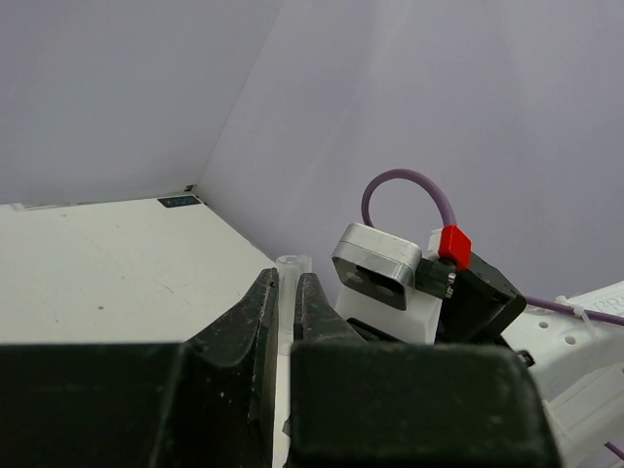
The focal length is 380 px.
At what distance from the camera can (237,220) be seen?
0.93 meters

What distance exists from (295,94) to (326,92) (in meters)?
0.07

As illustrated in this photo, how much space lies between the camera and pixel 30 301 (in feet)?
1.51

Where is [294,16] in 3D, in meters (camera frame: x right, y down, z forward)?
(-0.020, -0.457, 0.784)

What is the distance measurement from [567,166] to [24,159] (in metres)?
0.85

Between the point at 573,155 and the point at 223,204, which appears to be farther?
the point at 223,204

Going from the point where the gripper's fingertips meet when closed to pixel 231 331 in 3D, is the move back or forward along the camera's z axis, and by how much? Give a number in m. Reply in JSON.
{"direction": "back", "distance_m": 0.062}

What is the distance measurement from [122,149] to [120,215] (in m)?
0.12

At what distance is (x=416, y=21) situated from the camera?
68.7cm

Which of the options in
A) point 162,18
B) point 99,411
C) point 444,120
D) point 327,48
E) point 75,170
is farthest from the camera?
point 327,48

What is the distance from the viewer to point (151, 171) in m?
0.80

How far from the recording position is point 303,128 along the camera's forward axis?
0.82 m

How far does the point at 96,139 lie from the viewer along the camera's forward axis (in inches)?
25.35

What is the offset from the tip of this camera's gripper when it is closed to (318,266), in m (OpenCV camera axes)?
(0.036, 0.048, 0.710)

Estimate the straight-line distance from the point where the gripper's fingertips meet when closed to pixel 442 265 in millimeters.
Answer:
84

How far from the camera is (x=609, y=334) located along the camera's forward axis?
1.010ft

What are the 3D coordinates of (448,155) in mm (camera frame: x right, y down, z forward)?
(265, -152, 706)

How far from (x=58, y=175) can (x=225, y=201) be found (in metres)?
0.38

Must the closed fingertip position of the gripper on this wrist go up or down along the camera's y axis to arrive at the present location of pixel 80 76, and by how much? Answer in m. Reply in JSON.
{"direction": "up", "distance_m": 0.253}

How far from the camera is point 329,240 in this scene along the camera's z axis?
2.750ft

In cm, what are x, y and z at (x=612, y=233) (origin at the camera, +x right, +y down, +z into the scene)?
(50.0, -0.7, 61.4)

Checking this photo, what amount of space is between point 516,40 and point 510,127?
0.14 m

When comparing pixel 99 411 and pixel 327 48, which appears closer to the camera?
pixel 99 411

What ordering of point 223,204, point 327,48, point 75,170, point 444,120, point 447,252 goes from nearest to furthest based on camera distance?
1. point 447,252
2. point 75,170
3. point 444,120
4. point 327,48
5. point 223,204

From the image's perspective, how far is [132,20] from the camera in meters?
0.56

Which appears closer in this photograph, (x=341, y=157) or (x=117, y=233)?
(x=117, y=233)

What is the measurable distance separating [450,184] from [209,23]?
0.53 metres
